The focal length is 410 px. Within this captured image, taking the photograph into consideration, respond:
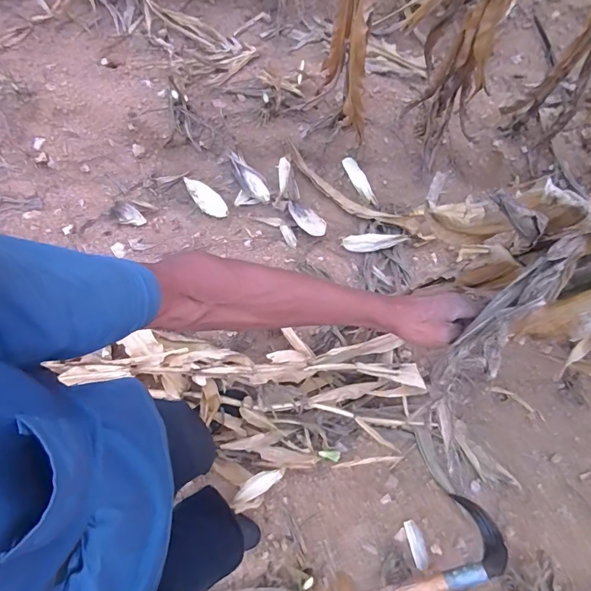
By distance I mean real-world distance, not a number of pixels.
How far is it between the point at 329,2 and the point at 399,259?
127.4 centimetres

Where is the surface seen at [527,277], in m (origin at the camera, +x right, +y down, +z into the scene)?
(0.255, -0.020, 0.448)

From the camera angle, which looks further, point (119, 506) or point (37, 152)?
point (37, 152)

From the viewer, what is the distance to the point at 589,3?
166.7cm

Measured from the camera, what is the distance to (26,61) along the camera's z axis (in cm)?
171.5

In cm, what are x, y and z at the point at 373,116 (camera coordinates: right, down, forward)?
(30.7, -70.1, 159.8)

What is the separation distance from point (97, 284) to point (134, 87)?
1.70 m

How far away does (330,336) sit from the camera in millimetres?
1340

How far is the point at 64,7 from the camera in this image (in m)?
1.83

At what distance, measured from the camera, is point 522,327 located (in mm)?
506

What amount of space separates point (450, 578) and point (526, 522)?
3.073ft

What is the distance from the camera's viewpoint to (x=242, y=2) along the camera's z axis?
5.951ft

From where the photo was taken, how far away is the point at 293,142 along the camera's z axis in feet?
5.21

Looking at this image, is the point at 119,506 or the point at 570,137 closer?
the point at 119,506

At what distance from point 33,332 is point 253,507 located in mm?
1142

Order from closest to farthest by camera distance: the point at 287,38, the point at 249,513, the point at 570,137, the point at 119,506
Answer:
the point at 119,506 < the point at 249,513 < the point at 570,137 < the point at 287,38

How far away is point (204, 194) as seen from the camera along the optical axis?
158.3 centimetres

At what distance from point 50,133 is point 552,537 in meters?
2.28

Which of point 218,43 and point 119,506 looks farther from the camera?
point 218,43

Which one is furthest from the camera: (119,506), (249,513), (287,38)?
(287,38)

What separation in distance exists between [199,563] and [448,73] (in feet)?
4.88

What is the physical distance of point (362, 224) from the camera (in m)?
1.56

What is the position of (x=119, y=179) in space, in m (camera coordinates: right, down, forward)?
(-0.709, -0.466, 1.640)
